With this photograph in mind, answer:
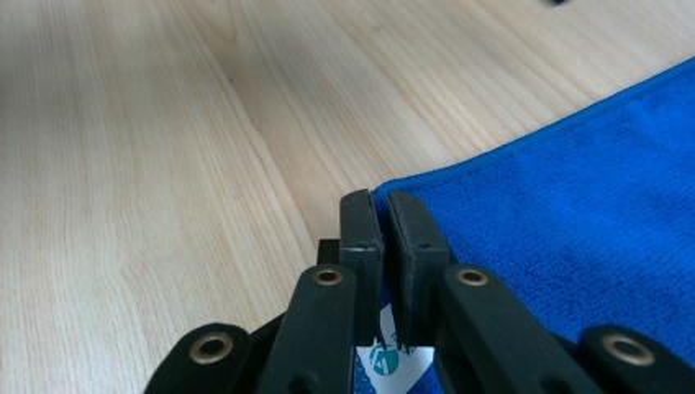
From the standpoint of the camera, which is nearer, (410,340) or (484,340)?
(484,340)

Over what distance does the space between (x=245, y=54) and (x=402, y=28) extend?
8.4cm

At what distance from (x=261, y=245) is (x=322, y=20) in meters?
0.13

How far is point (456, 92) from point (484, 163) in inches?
1.61

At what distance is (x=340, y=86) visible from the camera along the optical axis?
0.17 meters

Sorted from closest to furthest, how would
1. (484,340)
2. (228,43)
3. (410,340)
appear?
(484,340), (410,340), (228,43)

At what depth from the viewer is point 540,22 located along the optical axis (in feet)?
0.62

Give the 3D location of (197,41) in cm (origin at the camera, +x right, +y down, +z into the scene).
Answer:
(-7.9, -8.2, 18.8)

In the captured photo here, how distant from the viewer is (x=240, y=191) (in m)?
0.14

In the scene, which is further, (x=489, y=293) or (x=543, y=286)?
(x=543, y=286)

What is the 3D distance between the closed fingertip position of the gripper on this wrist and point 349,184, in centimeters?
3.5

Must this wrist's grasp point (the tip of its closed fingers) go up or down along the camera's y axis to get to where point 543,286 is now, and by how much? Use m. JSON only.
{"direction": "down", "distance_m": 0.019}

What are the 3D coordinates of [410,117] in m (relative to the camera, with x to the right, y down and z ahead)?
(0.029, -0.036, 0.160)

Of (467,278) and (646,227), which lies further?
(646,227)

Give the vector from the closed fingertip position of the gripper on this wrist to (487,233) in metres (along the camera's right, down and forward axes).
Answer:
(0.040, 0.006, 0.010)

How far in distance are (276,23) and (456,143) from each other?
4.67 inches

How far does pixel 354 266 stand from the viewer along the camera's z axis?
0.08 metres

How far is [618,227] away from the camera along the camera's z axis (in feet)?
0.42

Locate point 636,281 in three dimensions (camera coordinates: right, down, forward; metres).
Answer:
(0.096, 0.028, 0.118)

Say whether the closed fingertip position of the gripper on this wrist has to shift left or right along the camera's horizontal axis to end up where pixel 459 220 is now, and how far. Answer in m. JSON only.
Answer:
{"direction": "right", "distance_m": 0.031}

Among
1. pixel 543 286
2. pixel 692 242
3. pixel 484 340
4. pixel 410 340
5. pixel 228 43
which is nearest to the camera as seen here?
pixel 484 340

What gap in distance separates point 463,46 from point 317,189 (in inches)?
4.31

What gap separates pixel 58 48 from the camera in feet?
0.62

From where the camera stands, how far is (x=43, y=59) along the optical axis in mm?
184

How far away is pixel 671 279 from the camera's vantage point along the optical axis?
0.388 ft

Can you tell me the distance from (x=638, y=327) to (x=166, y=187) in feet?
0.54

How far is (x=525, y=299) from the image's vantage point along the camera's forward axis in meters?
0.10
